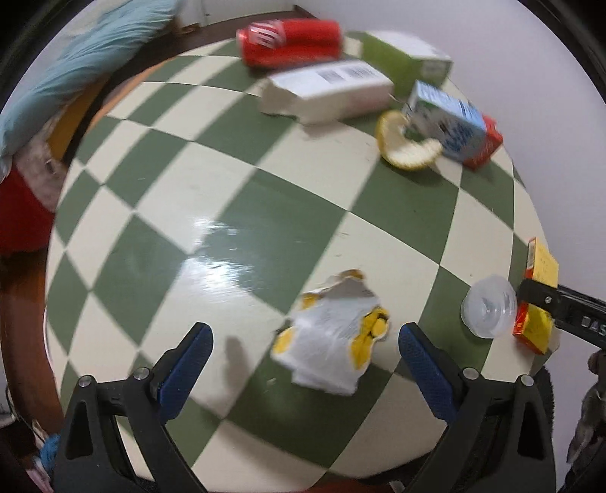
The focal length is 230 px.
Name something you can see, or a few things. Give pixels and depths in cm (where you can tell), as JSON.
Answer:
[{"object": "clear plastic lid", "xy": [488, 311]}, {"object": "yellow fruit peel", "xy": [405, 144], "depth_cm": 16.4}, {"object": "crumpled white-and-yellow wrapper", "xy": [333, 334], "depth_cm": 12.1}, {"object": "green-and-cream checkered table", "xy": [265, 197], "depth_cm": 16.5}, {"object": "white box", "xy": [330, 91], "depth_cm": 15.5}, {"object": "green box", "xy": [405, 57]}]

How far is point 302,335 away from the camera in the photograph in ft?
0.395

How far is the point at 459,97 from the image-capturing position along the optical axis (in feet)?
0.750

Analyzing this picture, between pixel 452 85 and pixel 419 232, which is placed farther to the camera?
pixel 452 85

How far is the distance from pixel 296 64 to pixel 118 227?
0.245 m

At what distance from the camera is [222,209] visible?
161mm

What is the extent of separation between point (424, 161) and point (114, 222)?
0.888 ft

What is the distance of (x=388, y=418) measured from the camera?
12.2 centimetres

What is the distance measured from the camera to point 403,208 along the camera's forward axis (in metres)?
0.166

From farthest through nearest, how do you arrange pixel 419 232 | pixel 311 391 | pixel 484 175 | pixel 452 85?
pixel 452 85 > pixel 484 175 > pixel 419 232 > pixel 311 391

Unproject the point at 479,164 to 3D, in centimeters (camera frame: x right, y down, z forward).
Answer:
(16.9, -9.0, 16.6)

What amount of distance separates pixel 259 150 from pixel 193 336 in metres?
0.152

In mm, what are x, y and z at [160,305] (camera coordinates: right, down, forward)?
(-104, 34, 140)

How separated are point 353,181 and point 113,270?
211 millimetres

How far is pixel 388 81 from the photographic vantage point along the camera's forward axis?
16.4 centimetres

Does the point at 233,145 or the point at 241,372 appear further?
the point at 233,145

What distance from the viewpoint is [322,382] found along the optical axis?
11.4 cm

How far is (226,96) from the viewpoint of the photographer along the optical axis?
0.202 metres
